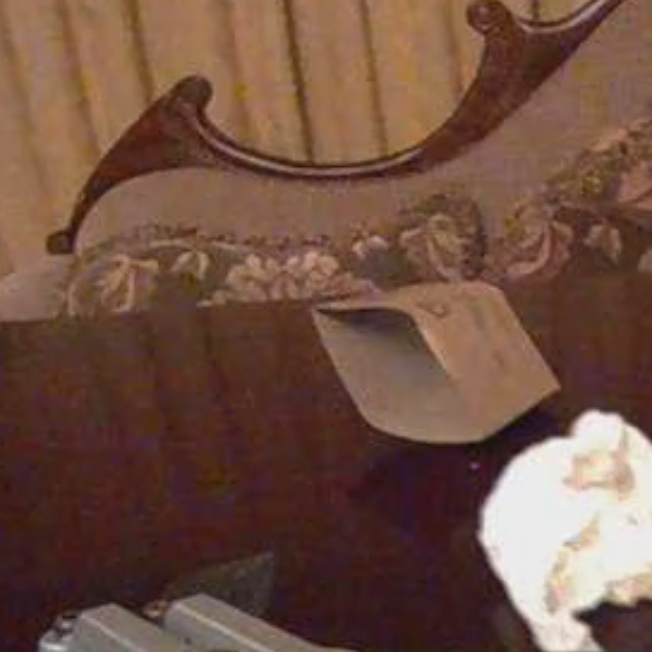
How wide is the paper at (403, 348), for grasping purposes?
78 millimeters
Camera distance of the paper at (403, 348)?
416 millimeters
